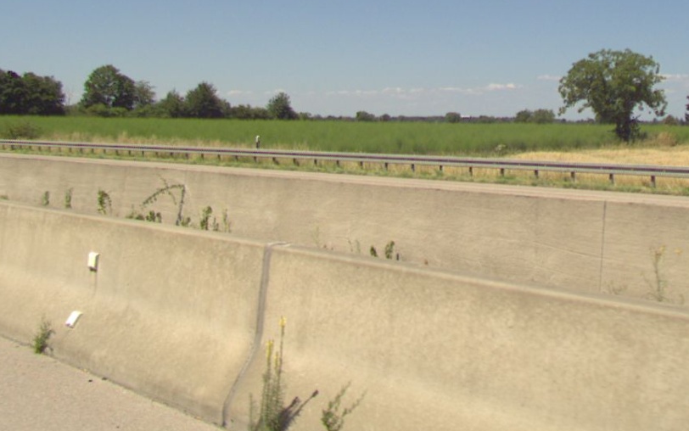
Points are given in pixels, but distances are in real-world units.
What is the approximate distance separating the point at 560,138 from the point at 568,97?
11943mm

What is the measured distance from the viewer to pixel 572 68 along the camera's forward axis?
67.6 meters

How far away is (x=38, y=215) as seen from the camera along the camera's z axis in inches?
446

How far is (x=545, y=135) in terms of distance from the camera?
59482 mm

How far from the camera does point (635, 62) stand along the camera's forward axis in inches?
2563

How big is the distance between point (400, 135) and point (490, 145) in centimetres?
1099

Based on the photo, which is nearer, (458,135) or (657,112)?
(458,135)

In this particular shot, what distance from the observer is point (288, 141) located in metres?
56.2

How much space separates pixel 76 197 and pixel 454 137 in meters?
46.0

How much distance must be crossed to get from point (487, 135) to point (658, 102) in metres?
20.2

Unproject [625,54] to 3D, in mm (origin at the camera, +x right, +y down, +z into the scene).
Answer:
(23290, -12883, 67011)

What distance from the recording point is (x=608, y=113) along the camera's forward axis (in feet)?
223

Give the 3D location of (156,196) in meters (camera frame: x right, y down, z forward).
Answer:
(-1.92, -0.22, 9.13)

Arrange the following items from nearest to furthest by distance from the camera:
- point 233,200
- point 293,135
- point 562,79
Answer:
point 233,200
point 293,135
point 562,79

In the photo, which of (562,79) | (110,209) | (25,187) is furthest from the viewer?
(562,79)

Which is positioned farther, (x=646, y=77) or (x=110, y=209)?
(x=646, y=77)

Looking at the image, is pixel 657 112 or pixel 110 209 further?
pixel 657 112

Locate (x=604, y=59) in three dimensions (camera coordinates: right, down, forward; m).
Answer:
(21.90, -12.67, 68.42)

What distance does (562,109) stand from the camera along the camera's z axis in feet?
228

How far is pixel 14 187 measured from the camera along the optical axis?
12044 mm

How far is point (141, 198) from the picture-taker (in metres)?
9.62

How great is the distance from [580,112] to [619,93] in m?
3.67

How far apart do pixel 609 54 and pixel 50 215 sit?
6342 cm
